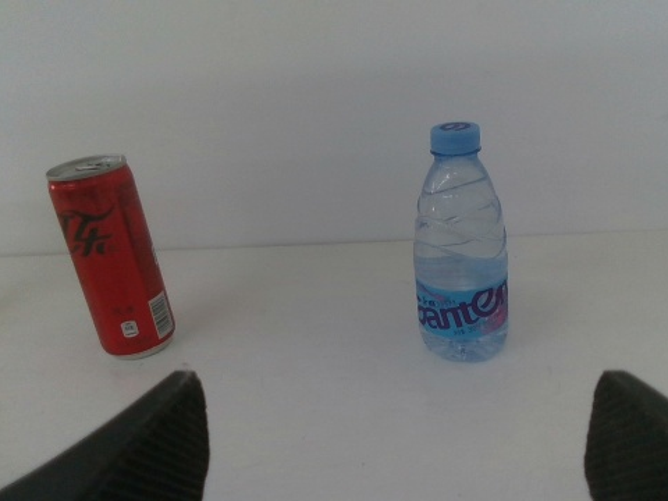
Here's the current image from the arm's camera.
Subtracting the depth of the spot at pixel [419, 255] from that of the spot at pixel [298, 49] gives 6.7 inches.
In camera coordinates, the spot at pixel [645, 48] has a depth of 20.8 inches.
The z-distance from the camera to the spot at pixel [450, 117] is 23.1 inches.
The photo places the spot at pixel [309, 103] at a depth of 23.9 inches.
The spot at pixel [658, 398] has a depth from the camera of 3.9 inches.
The estimated depth of the spot at pixel [267, 256] from the camera is 25.7 inches.
